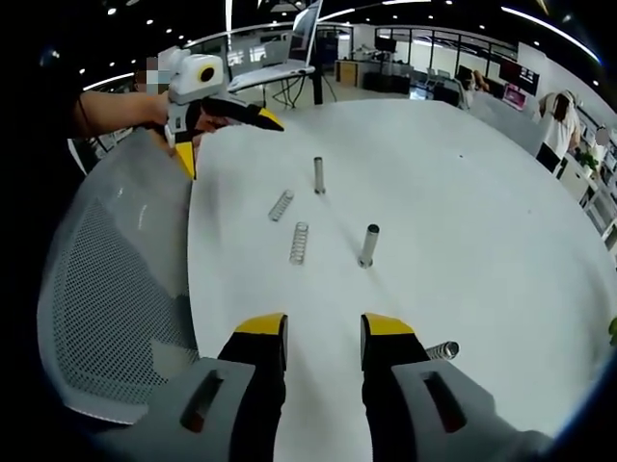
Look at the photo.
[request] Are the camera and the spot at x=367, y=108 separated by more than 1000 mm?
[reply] no
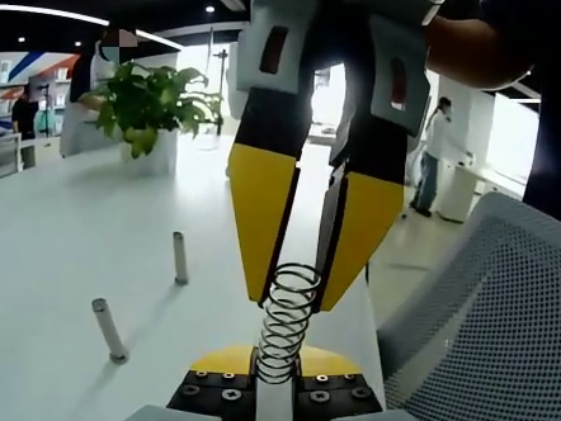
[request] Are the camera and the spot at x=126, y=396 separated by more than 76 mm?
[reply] yes
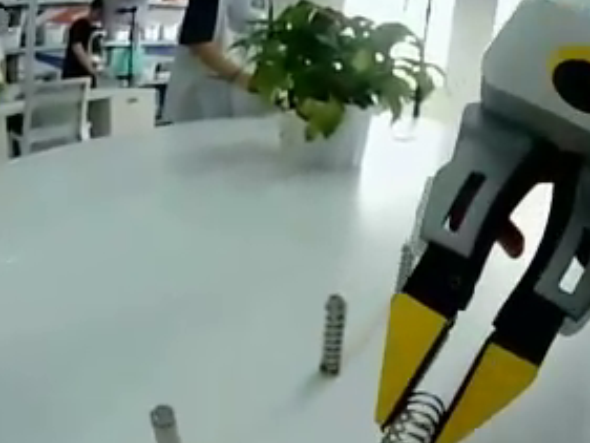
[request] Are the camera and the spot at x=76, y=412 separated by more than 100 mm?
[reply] yes
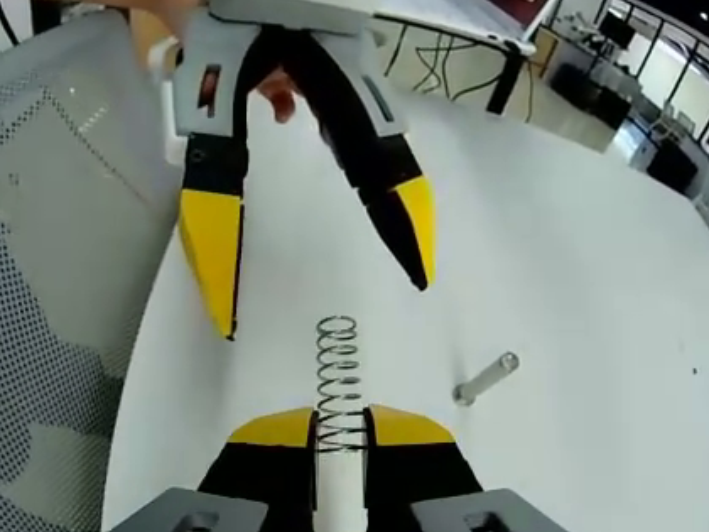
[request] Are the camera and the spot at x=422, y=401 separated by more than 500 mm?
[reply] no
